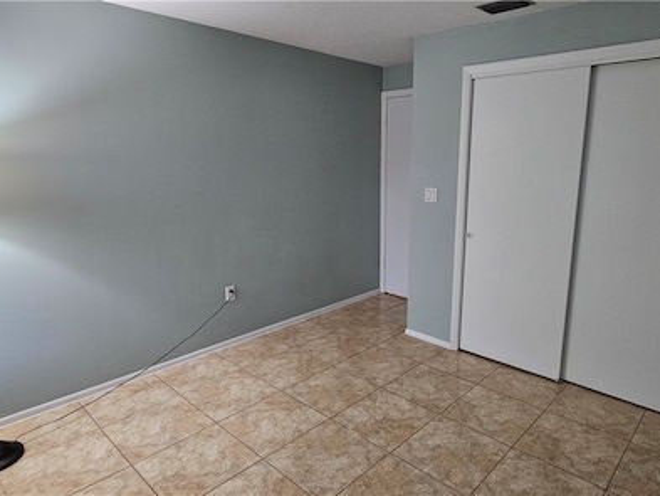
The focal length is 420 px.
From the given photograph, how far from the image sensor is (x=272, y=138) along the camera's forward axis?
329 cm

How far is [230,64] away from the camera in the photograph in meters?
2.98

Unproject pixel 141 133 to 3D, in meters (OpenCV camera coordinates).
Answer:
(-1.10, -0.68, 2.67)

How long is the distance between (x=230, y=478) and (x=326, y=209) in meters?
2.32

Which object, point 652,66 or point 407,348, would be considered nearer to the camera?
point 652,66

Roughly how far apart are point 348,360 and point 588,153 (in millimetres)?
2002

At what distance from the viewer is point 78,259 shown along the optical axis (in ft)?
8.31

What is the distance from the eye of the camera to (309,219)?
3654 mm

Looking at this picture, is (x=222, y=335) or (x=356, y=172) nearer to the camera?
(x=222, y=335)

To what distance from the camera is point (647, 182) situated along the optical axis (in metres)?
2.04

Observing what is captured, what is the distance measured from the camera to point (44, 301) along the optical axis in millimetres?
2445

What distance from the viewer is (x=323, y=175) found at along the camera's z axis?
12.1 ft

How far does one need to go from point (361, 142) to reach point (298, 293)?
4.95 feet

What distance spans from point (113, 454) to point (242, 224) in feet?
5.39

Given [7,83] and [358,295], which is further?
[358,295]

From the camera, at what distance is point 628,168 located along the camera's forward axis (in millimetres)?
2100

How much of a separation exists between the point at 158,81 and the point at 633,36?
104 inches

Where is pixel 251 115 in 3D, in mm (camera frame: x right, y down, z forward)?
(-546, -956, 3136)

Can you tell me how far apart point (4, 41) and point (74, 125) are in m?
0.44

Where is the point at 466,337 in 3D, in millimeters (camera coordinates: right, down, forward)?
(1002, 647, 2987)

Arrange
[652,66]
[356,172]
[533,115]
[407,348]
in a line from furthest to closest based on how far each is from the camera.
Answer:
[356,172], [407,348], [533,115], [652,66]

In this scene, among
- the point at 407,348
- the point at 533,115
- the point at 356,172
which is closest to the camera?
the point at 533,115

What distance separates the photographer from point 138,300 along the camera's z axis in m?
2.81
